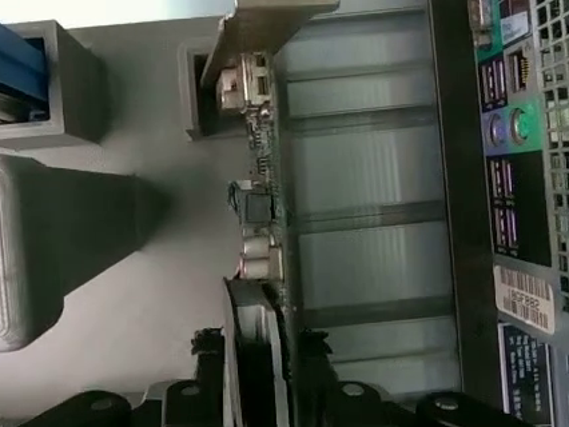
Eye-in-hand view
Relative to the camera, the surface at <424, 252> sits at a depth of 22.3 centimeters.
The surface at <227, 142> is at a depth of 21.3 centimeters.
The estimated depth of the surface at <458, 152> from the camera is 20.8 centimeters.
The surface at <306, 106> lies at roughly 21.8 centimeters from the camera.
The distance from the camera to the surface at <450, 264> is 21.6 centimeters.
The depth of the surface at <421, 204> is 22.2 centimeters.
